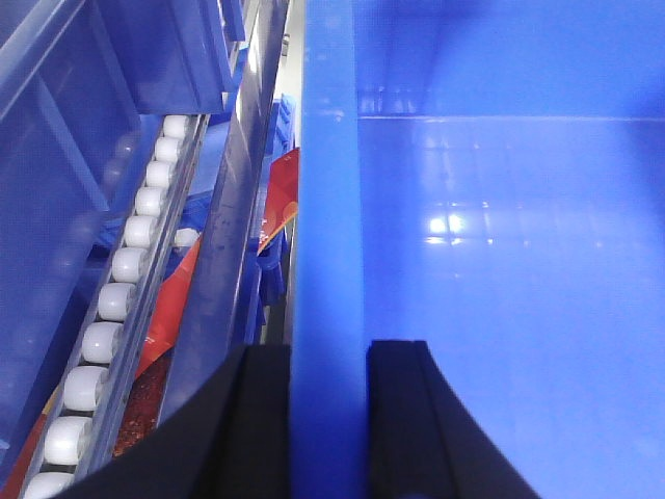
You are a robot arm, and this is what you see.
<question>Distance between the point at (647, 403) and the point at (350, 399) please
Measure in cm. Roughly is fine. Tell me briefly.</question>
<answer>~24 cm</answer>
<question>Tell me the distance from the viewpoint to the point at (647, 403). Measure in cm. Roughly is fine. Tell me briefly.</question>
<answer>Roughly 26 cm from the viewpoint.</answer>
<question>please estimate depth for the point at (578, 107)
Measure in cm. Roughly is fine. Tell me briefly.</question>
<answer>33 cm, roughly.</answer>
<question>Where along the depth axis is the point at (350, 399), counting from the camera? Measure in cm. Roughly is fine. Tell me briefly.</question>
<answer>About 10 cm from the camera.</answer>
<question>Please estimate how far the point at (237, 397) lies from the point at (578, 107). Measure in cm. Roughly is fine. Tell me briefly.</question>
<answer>approx 32 cm</answer>
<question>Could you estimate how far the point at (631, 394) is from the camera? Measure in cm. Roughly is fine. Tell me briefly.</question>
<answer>Maybe 26 cm.</answer>
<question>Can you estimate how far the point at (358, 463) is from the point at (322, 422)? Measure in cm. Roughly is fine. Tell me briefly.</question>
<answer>roughly 1 cm</answer>
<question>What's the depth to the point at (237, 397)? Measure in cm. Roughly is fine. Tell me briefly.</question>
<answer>I'd estimate 9 cm.</answer>
